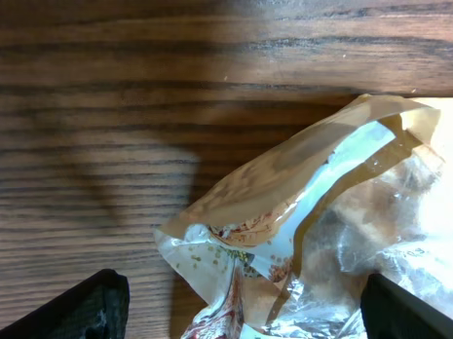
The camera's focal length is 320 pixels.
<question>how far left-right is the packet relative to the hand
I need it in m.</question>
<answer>right: 0.047</answer>
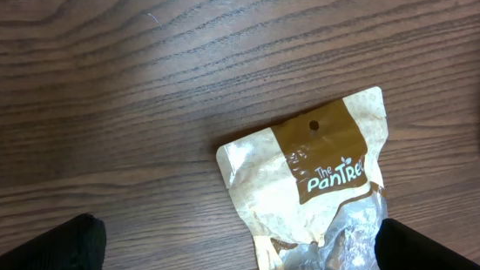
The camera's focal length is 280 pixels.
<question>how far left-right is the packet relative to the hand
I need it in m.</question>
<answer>right: 0.044</answer>
